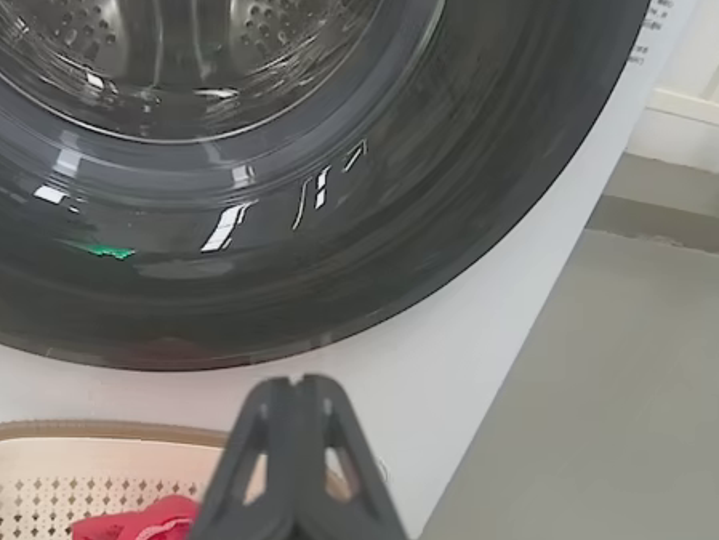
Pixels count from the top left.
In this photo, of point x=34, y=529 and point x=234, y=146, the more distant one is point x=34, y=529.
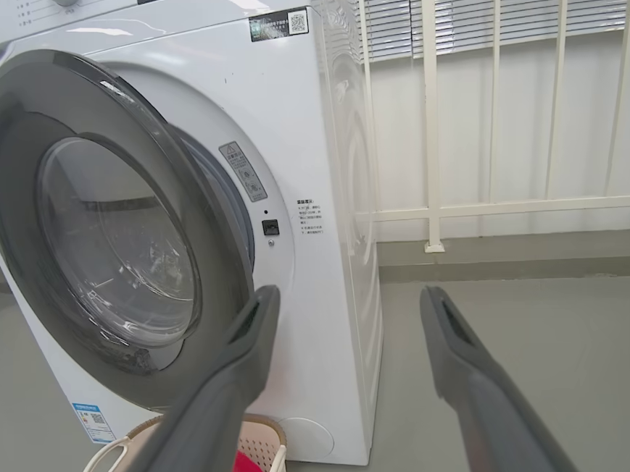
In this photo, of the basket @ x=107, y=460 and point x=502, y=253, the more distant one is point x=502, y=253.
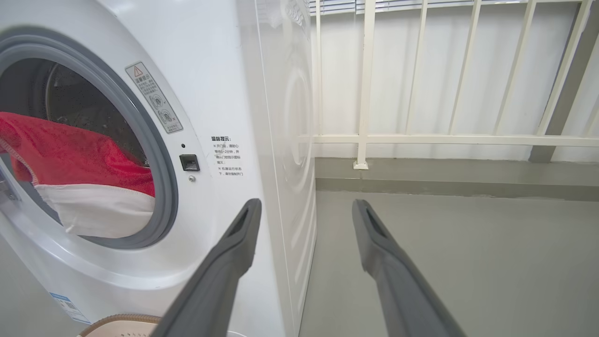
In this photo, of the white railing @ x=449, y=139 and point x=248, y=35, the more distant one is the white railing @ x=449, y=139.
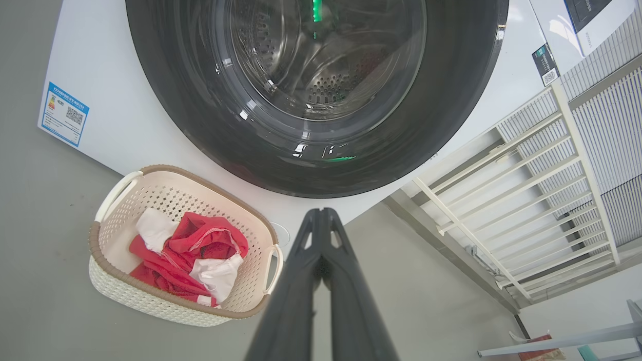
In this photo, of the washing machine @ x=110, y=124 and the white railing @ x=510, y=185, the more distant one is the white railing.
